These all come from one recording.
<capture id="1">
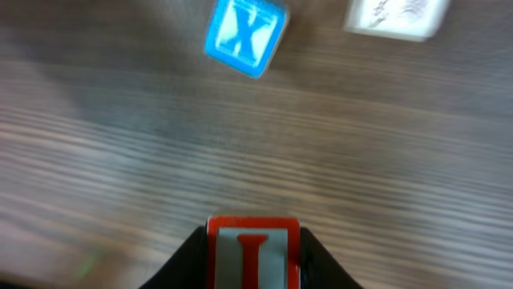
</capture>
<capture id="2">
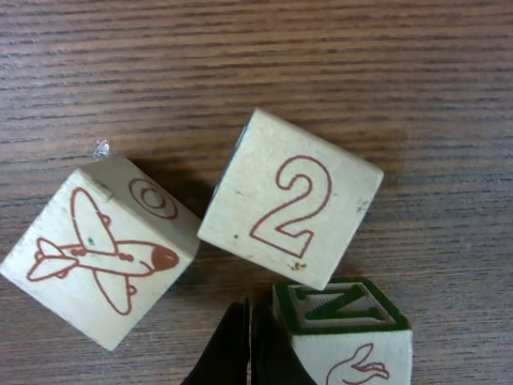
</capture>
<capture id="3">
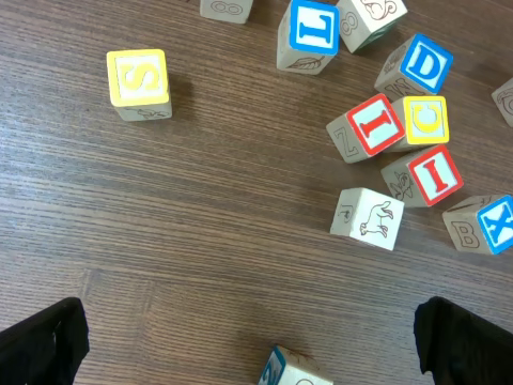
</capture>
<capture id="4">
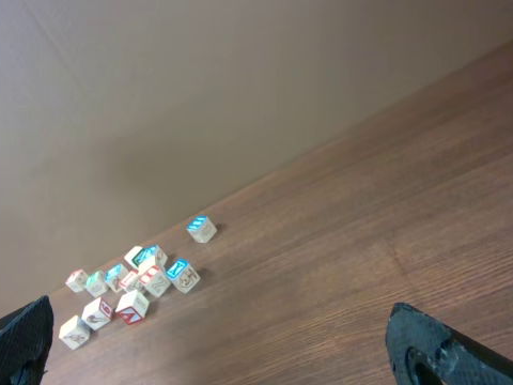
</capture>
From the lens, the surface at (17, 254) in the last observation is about 676 mm away.
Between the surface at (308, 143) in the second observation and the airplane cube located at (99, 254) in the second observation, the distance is 48 mm.
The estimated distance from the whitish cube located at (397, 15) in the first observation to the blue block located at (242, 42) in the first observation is 60 mm.
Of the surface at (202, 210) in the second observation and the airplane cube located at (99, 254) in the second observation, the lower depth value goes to the airplane cube located at (99, 254) in the second observation.
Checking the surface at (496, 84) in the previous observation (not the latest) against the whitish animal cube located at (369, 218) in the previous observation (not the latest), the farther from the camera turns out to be the surface at (496, 84) in the previous observation (not the latest).
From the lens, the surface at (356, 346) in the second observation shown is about 80 mm away.
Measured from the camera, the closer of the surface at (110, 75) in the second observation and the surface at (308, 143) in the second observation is the surface at (308, 143) in the second observation.
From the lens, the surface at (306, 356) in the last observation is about 295 mm away.
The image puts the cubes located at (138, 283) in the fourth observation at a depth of 496 mm.
